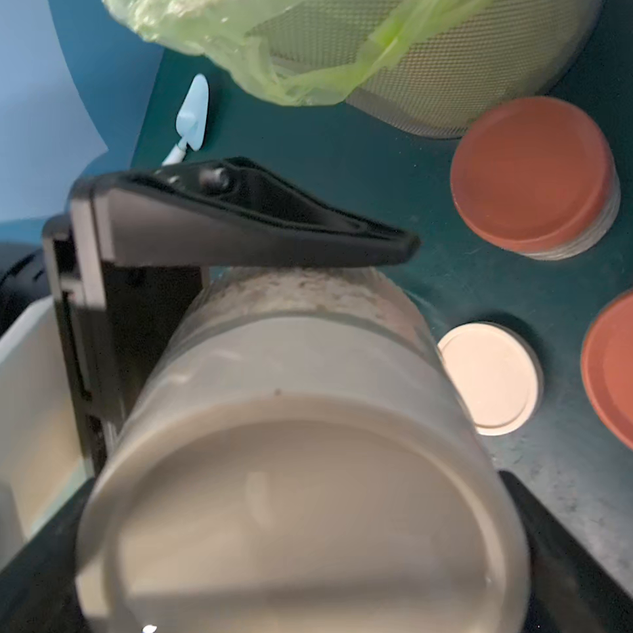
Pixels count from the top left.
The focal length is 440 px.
**gripper to the beige lid @ 486,355: go left or go right?**
Right

**What's the remaining forward stroke to the beige lid @ 486,355, in millimeters? A rough figure will do. Write numbers in words.**
Two hundred nineteen millimetres

